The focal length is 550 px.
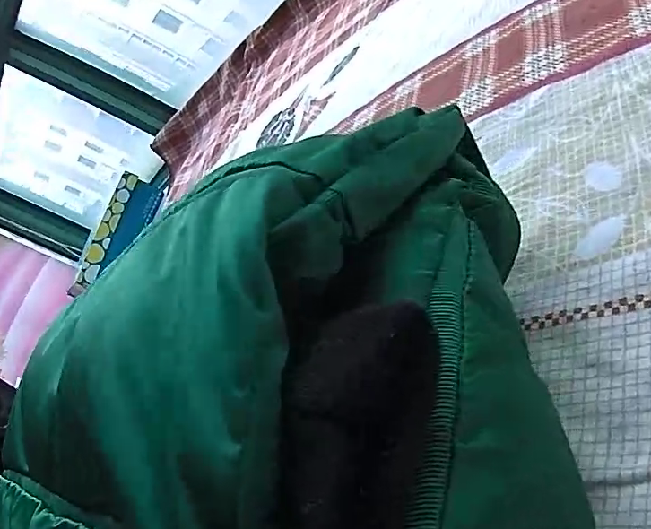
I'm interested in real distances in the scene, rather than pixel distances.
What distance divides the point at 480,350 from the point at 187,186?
678 millimetres

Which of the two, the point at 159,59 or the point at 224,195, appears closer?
the point at 224,195

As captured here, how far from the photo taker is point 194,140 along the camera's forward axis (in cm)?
83.4

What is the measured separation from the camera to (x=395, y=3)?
425 millimetres

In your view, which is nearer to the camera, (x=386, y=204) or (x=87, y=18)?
(x=386, y=204)

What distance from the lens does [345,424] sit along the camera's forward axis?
0.086m

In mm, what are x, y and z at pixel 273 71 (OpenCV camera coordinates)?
(-63, -232, 627)

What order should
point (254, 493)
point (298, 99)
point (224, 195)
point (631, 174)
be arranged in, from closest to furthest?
1. point (254, 493)
2. point (224, 195)
3. point (631, 174)
4. point (298, 99)

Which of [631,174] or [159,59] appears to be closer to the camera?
[631,174]

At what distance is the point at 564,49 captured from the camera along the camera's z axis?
0.213m

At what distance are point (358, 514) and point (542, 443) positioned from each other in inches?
1.54

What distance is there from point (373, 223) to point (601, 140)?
0.101 meters

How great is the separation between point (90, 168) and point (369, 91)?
34.84 inches

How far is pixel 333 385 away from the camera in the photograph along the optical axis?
0.291 feet

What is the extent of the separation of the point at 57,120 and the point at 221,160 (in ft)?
1.706

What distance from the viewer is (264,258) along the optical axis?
4.16 inches

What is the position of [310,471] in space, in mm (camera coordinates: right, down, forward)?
(-3, 34, 86)

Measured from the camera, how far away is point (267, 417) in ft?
0.303

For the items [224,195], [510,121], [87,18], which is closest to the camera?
[224,195]

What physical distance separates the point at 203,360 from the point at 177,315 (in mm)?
14

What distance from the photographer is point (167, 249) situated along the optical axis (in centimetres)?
12.5

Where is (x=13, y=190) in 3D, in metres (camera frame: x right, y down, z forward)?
(-0.775, -0.225, 1.218)

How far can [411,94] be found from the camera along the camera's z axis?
1.017 ft
